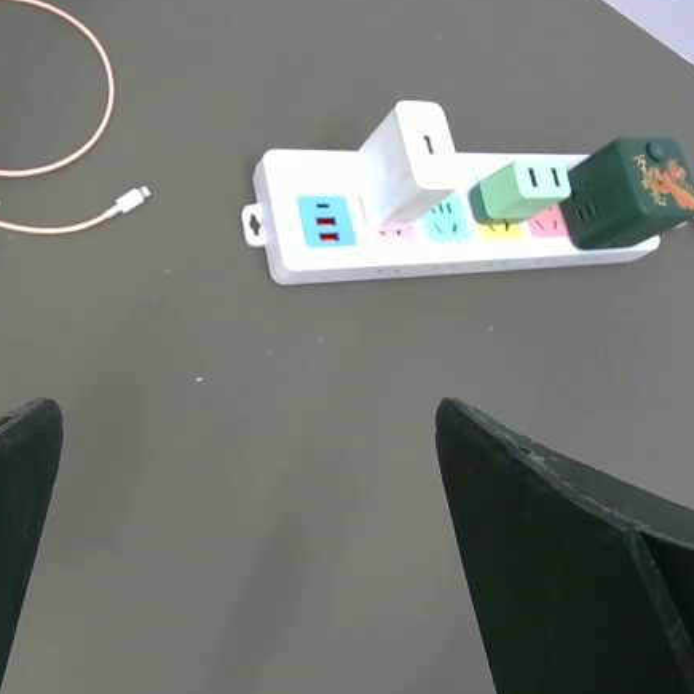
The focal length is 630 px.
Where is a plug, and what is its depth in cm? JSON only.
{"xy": [417, 168], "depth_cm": 33.6}
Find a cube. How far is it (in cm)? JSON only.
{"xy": [634, 189], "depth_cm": 38.2}
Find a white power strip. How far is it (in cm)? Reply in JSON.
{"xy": [303, 185], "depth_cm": 37.6}
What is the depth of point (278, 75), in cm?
43.0
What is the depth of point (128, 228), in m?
0.363
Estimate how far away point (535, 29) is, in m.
0.531
